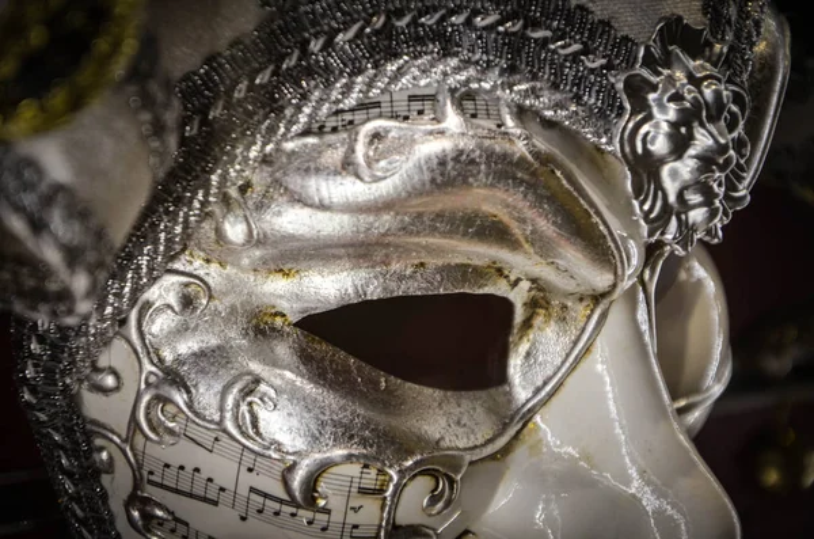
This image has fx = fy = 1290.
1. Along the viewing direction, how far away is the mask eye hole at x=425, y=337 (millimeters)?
226 millimeters
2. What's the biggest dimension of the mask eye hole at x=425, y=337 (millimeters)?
37 millimeters
